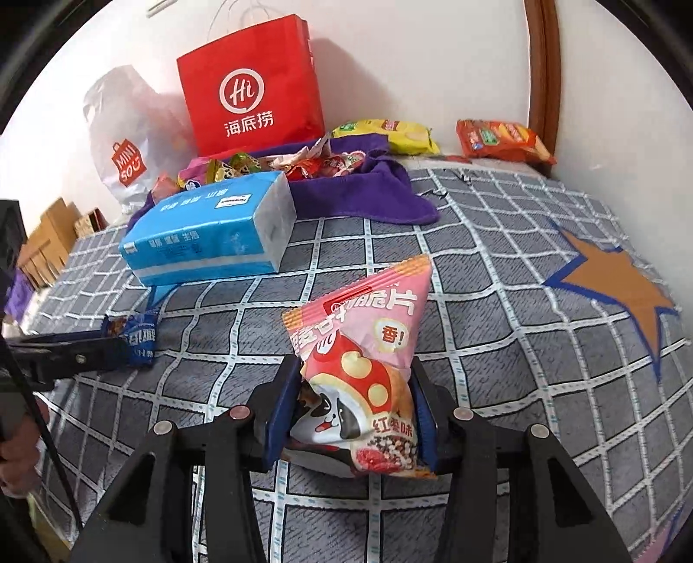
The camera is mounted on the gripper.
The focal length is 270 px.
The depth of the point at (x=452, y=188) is 27 cm.
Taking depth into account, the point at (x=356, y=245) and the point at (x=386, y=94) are 41 cm apart.
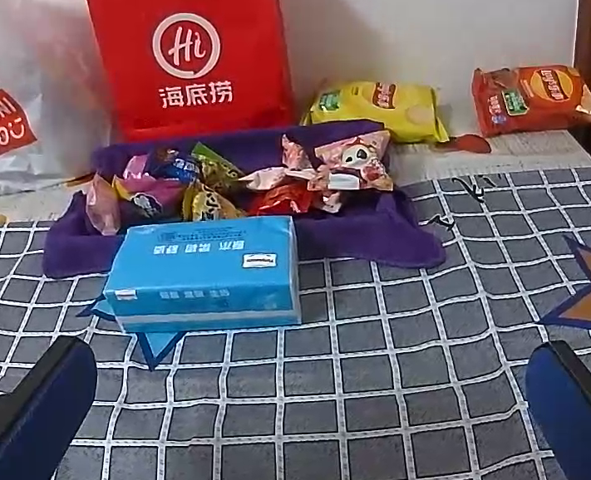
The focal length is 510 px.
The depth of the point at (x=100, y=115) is 65 cm.
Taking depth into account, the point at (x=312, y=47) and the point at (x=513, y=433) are 57 cm apart.
